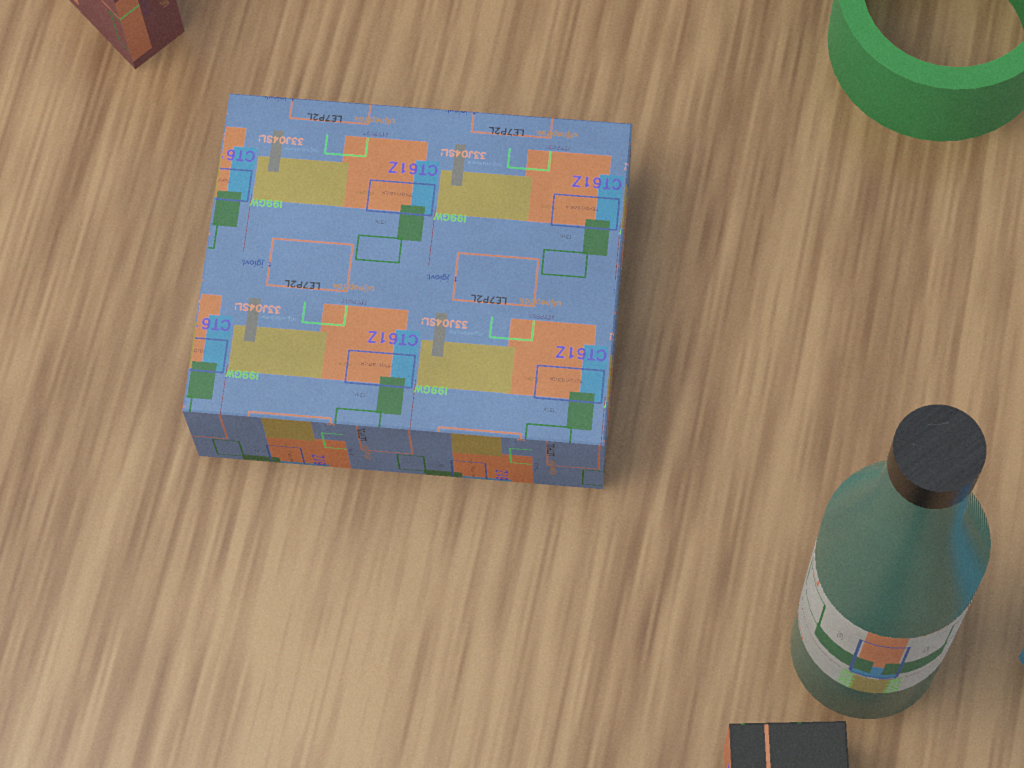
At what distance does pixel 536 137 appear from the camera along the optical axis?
3.617ft

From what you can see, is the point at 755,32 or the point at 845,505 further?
the point at 755,32

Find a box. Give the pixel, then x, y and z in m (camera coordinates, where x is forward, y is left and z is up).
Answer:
(411, 291), at (1.078, 0.040, 0.037)

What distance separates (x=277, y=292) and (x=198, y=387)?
51 millimetres

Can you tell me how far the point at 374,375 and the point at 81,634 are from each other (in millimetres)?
160

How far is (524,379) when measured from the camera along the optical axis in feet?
3.49

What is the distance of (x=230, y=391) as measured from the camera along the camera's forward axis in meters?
1.06

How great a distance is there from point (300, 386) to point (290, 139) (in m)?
0.11

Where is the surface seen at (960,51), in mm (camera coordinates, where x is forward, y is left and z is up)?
(1174, -196, 145)

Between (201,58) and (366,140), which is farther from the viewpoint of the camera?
(201,58)

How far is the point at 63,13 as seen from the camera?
1.19 meters

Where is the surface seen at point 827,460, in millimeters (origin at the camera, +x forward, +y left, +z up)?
(1105, -130, -31)

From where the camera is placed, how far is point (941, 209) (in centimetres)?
114.6

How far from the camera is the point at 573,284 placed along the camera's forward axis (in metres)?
1.08

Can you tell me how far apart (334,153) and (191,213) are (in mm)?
85

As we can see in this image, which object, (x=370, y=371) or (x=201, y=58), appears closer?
(x=370, y=371)

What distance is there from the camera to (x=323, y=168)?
3.606 feet

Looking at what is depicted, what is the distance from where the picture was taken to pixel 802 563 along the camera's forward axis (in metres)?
1.09
